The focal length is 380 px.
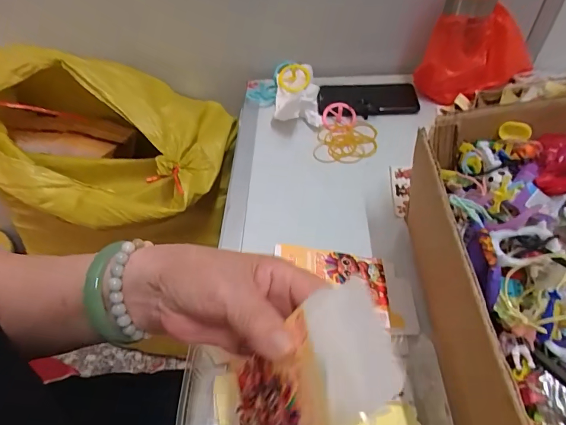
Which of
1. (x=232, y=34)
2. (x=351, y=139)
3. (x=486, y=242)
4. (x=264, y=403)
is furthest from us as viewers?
(x=232, y=34)

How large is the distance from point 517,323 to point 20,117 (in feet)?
2.776

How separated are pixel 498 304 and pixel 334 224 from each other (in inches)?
17.52

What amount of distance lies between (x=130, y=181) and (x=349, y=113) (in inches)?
15.30

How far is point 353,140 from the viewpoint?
56.2cm

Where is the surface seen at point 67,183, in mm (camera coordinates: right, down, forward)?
(-323, -44, 571)

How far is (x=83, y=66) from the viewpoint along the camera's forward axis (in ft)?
1.756

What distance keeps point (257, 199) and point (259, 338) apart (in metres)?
0.485

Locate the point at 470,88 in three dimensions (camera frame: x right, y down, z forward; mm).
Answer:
(276, -182, 562)

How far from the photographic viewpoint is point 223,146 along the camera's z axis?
1.967ft

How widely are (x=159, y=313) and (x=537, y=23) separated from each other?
0.690 meters

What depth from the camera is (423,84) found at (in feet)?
1.946

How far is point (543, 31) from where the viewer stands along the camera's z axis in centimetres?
60.5

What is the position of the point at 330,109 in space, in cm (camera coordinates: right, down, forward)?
(7.2, -15.8, 58.5)

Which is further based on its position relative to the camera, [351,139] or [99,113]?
[99,113]

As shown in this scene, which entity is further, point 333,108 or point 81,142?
point 81,142

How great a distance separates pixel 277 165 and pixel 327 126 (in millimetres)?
107

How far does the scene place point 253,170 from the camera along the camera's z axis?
2.130ft

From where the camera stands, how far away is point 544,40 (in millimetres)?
611

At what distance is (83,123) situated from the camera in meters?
0.738

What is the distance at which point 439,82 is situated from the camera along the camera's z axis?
1.854ft

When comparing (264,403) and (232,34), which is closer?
(264,403)

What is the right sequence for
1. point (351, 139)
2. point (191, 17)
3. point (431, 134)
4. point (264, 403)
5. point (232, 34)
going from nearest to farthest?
point (264, 403)
point (431, 134)
point (351, 139)
point (191, 17)
point (232, 34)
